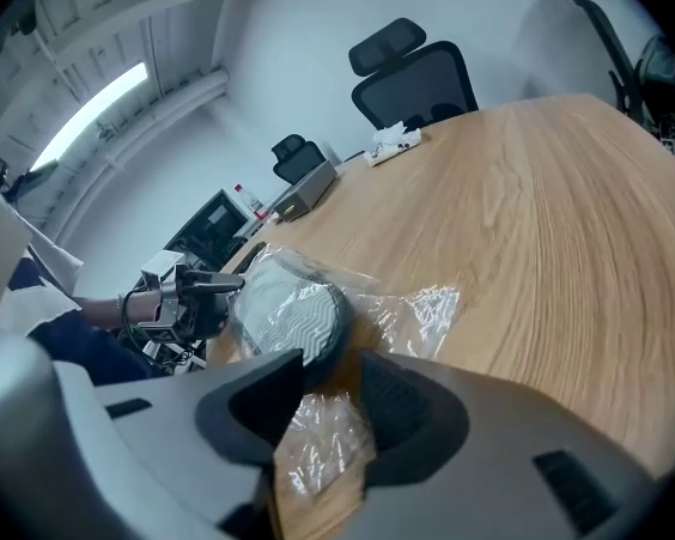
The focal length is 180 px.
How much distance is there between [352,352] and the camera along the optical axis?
0.13 m

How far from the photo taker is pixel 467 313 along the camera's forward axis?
3.80 inches

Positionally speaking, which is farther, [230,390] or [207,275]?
[207,275]

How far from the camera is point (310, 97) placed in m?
1.22

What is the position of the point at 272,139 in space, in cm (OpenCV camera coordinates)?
(-79.9, -162.4, 187.0)

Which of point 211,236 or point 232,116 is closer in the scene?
point 232,116

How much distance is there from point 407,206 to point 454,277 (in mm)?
128

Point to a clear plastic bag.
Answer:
(414, 314)

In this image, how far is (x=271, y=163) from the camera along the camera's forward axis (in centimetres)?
223.3

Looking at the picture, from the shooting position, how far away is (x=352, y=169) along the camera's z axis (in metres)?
0.55

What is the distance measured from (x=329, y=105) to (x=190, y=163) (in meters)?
2.10

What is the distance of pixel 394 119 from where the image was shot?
2.164 ft

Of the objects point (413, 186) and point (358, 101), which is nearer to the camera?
point (413, 186)

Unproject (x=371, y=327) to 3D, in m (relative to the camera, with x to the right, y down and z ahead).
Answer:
(0.026, 0.043, 0.133)

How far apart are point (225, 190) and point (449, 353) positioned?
2.97 metres

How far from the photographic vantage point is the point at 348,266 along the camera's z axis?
0.20 metres

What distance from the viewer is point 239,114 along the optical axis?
1.72m

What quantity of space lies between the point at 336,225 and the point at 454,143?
0.27m
